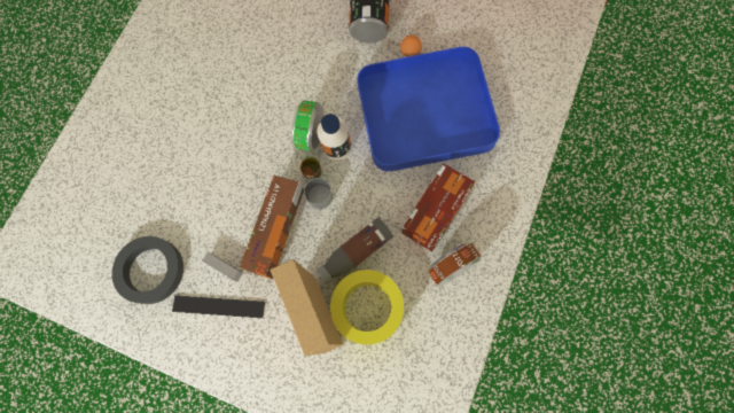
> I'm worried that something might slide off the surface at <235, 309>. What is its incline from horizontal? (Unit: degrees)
0
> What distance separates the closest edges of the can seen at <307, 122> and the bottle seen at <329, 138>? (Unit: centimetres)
0.7
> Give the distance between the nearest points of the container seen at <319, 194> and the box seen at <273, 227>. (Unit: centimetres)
0.8
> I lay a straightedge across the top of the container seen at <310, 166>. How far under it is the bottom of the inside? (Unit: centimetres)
2.6
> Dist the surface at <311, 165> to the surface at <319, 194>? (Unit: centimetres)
5.7
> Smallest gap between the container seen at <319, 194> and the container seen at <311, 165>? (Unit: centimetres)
0.8
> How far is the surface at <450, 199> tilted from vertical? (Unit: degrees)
90
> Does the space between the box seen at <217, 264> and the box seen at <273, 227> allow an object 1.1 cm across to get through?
no
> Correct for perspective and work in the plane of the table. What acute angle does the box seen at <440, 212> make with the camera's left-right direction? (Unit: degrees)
57
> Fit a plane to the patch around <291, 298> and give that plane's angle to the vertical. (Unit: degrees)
90
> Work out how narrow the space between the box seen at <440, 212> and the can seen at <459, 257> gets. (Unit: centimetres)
2.2
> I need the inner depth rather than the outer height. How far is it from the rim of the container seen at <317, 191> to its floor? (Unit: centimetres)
3.2
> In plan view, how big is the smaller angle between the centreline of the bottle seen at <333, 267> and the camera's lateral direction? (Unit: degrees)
38
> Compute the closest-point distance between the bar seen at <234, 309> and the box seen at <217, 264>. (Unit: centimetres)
2.9
